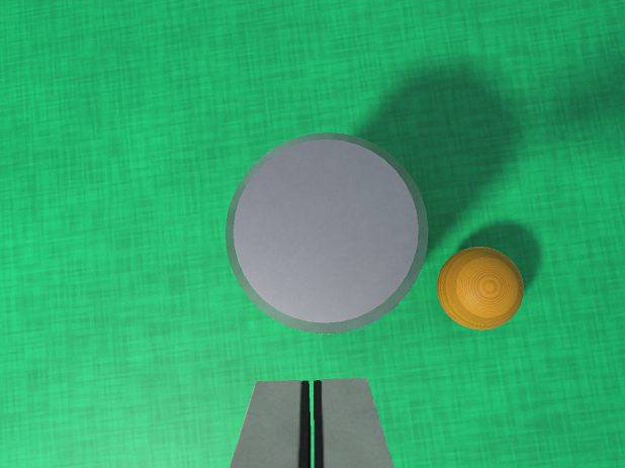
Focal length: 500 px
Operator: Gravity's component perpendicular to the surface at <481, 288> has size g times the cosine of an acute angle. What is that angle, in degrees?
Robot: 10
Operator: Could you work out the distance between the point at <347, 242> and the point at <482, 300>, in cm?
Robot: 9.5
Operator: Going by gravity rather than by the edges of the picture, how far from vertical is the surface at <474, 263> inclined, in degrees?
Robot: 52
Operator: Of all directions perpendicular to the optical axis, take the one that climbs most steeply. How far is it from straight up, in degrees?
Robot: 81
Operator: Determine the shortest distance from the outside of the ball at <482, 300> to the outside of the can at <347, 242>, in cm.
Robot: 1.8
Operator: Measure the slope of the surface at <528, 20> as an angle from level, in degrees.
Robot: 0
